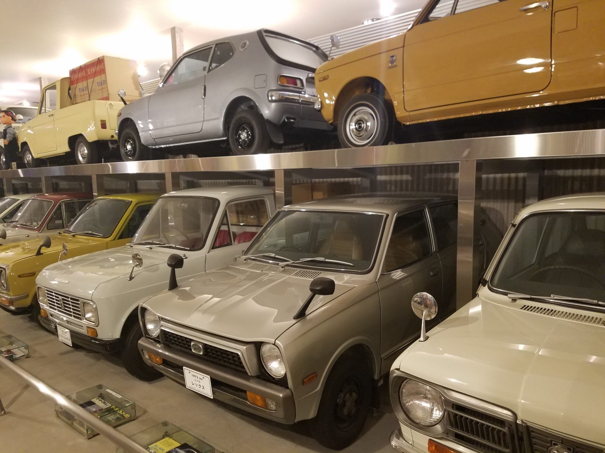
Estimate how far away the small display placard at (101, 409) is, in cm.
275.4
